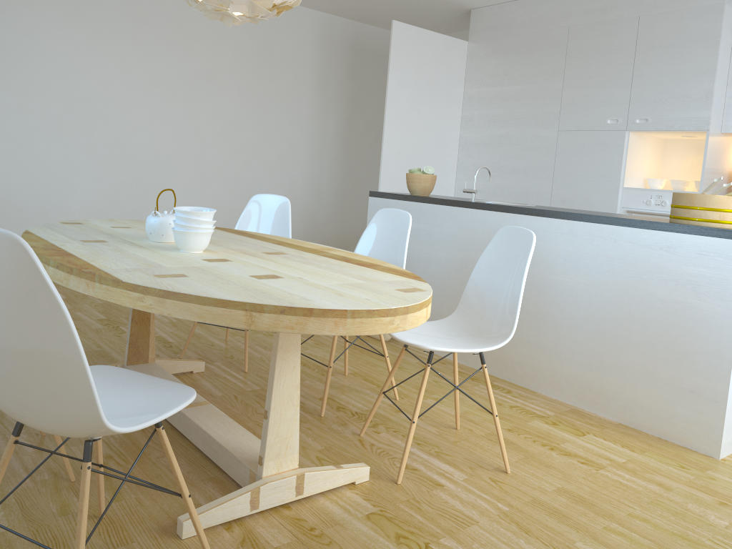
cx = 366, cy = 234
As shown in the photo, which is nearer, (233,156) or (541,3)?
(541,3)

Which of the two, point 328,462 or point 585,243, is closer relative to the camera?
point 328,462

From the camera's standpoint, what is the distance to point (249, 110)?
20.3ft

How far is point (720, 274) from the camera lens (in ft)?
8.56

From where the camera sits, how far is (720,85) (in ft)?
14.4

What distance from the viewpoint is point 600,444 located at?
8.77ft

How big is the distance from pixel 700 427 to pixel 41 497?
2.51 m

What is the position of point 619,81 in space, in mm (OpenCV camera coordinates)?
(1947, -1174, 4862)

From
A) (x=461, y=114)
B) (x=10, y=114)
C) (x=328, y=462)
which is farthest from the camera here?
(x=461, y=114)

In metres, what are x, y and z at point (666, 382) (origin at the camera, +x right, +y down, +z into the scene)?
(1.32, 0.65, 2.78)

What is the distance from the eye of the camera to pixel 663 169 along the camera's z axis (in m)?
5.18

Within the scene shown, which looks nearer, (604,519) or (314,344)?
(604,519)

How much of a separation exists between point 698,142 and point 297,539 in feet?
14.8

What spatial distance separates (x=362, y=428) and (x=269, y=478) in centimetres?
74

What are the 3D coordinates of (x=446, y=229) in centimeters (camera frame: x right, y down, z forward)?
(48, -3, 381)

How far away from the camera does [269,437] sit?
1.96 meters

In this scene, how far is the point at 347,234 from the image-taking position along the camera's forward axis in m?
7.13

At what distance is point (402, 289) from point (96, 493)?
115cm

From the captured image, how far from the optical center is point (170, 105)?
5682 millimetres

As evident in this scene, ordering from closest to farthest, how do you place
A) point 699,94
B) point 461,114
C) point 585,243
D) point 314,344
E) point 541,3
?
point 585,243, point 314,344, point 699,94, point 541,3, point 461,114

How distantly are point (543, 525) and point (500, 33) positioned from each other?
185 inches

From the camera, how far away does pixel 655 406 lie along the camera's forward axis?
2818 millimetres

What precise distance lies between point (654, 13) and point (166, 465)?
175 inches
